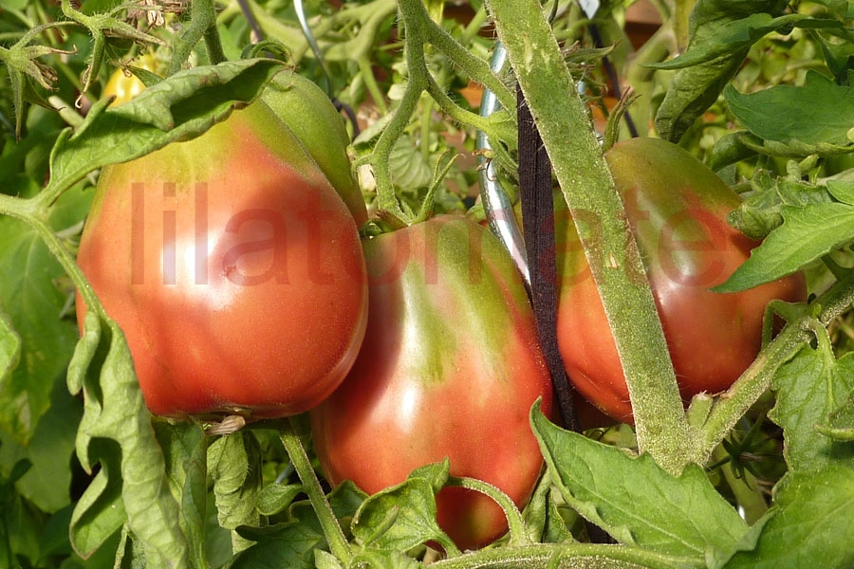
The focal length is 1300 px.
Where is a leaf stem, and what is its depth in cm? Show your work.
Position in the image: (503, 503)
Opposite edges: (451, 476), (529, 538)
Size in the image = √((529 - 451)² + (538 - 476)²) = 100 px
Actual size ≈ 3.1 cm
Distance from the camera = focal length · actual size / size in the image = 1300 · 3.1 / 100 = 40.3 cm
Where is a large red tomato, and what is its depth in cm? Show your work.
Position in the image: (442, 376)
Opposite edges: (439, 523), (445, 216)
Size in the image = √((445 - 439)² + (523 - 216)²) = 307 px
Actual size ≈ 10.2 cm
Distance from the camera = focal length · actual size / size in the image = 1300 · 10.2 / 307 = 43.2 cm
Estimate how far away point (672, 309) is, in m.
0.427
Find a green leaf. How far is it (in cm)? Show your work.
Position in the image: (157, 118)
Opposite edges: (51, 165), (279, 63)
Size in the image = √((279 - 51)² + (165 - 63)²) = 250 px
Actual size ≈ 6.5 cm
Distance from the camera = focal length · actual size / size in the image = 1300 · 6.5 / 250 = 33.8 cm
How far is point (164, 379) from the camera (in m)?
0.392
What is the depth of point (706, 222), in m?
0.437
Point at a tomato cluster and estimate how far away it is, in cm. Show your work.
Position in the image: (390, 301)
Opposite edges: (83, 266), (754, 346)
Size in the image = √((754 - 83)² + (346 - 266)²) = 676 px
Actual size ≈ 22.0 cm
Distance from the camera = focal length · actual size / size in the image = 1300 · 22.0 / 676 = 42.3 cm
